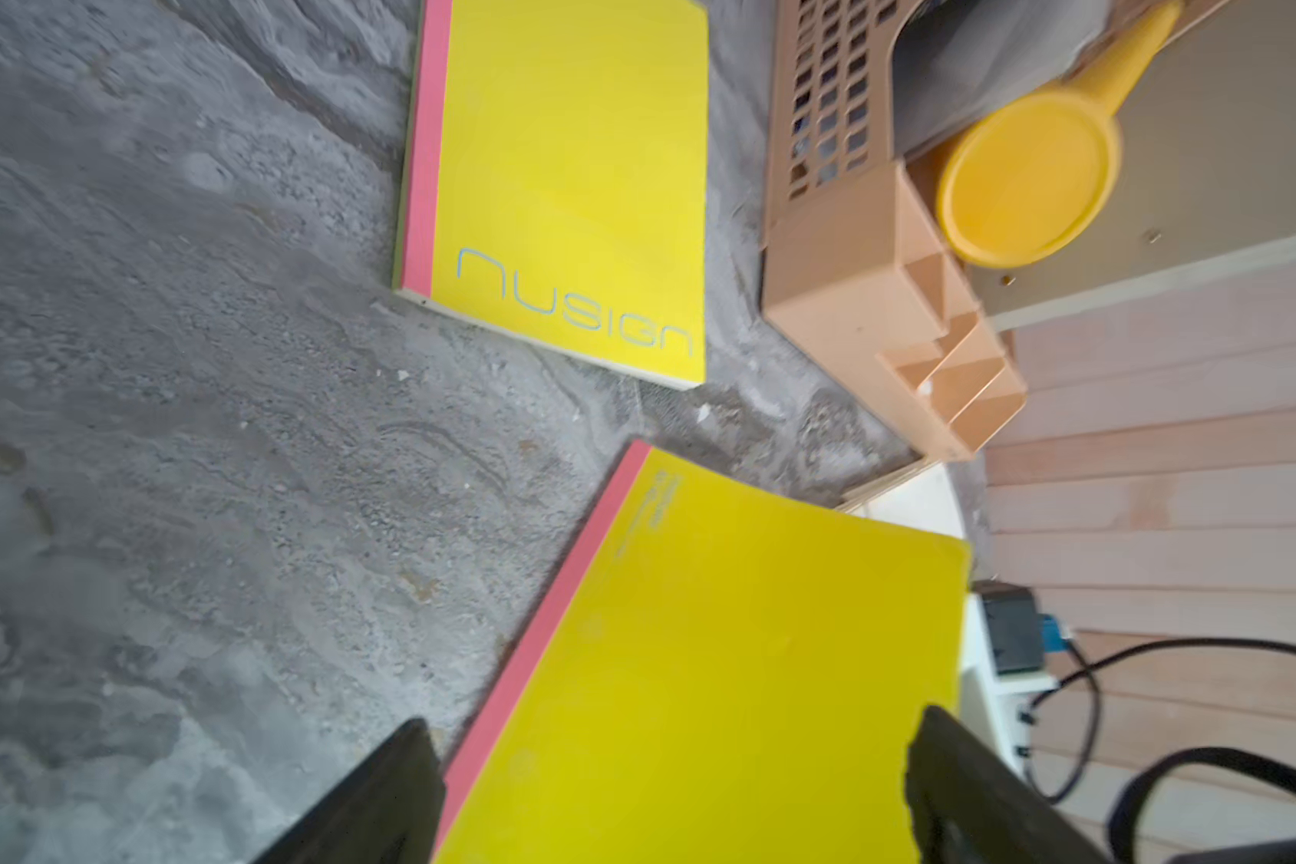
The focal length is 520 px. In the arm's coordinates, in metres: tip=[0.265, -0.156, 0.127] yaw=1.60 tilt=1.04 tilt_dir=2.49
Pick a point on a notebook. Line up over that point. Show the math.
Notebook: pixel (557, 143)
Spot straight below the gripper: (427, 670)
Gap right in the picture ≈ 0.023 m
Gap up in the picture ≈ 0.196 m
Picture right, in the arm's axes = (cos(yaw), sin(yaw)) = (cos(1.60), sin(1.60)) = (-0.029, 1.000)
Picture up, in the arm's axes = (-sin(yaw), cos(yaw)) = (-1.000, -0.029)
Move = gap right · picture right + gap up · picture up = 0.023 · (-0.029, 1.000) + 0.196 · (-1.000, -0.029) = (-0.197, 0.017) m
Target = tip + move = (0.265, -0.156) + (-0.197, 0.017) = (0.068, -0.139) m
Distance to move = √((-0.197)² + 0.017²) = 0.198 m
Lined up to begin with (within 0.02 m)? 0.198 ≥ 0.02, so no
